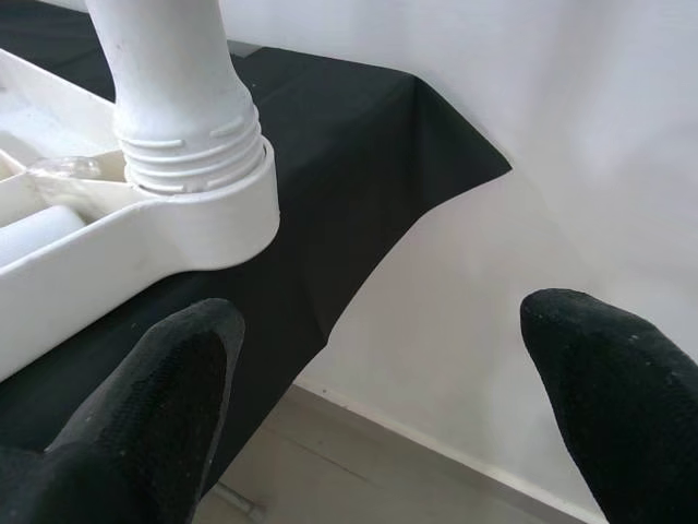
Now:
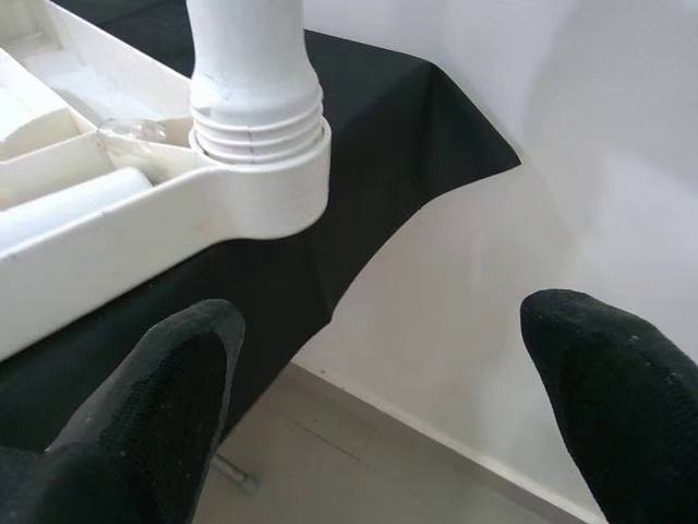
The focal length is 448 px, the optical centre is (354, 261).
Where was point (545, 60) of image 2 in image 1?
[529, 66]
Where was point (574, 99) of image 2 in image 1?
[560, 104]
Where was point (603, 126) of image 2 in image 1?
[592, 128]
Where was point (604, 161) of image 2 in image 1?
[595, 163]
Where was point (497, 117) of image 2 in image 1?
[485, 125]
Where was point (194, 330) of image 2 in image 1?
on the gripper
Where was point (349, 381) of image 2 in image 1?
[352, 399]
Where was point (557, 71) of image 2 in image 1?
[542, 76]
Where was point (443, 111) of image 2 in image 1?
[429, 123]
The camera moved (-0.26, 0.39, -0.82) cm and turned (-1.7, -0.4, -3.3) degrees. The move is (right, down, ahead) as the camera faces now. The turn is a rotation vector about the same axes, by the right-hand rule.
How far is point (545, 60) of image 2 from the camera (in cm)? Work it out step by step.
Same point in image 1: (529, 66)
Lens distortion: small
Corrected for the turn = (529, 66) rotated by (1.7, 0.4, 3.3) degrees = (546, 60)
Shift in x = 546 − 545 = 1 px, too small to triangulate
Depth ≈ 36.3 cm
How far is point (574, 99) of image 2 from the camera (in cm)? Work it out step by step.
Same point in image 1: (560, 104)
Lens distortion: small
Corrected for the turn = (560, 104) rotated by (1.7, 0.4, 3.3) degrees = (575, 101)
Shift in y = 101 − 99 = 2 px, too small to triangulate
Depth ≈ 37.0 cm
